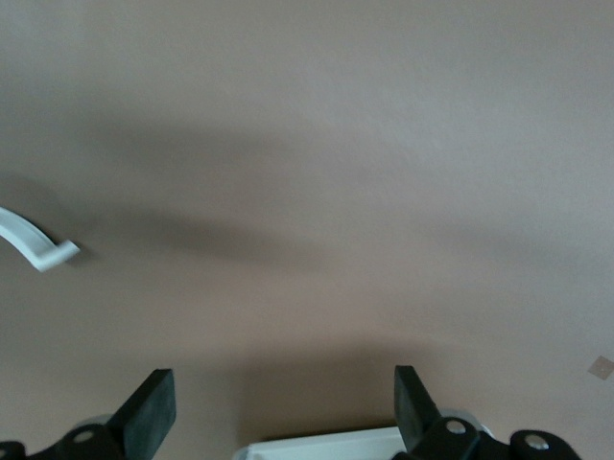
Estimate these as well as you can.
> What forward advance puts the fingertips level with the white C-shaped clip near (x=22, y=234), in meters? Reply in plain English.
The remaining forward travel before the fingers are even with the white C-shaped clip near (x=22, y=234) is 0.146 meters.
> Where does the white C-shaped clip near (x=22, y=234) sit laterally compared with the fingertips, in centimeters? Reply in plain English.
Seen from the wrist camera, the white C-shaped clip near (x=22, y=234) is offset from the fingertips by 22.9 centimeters left.
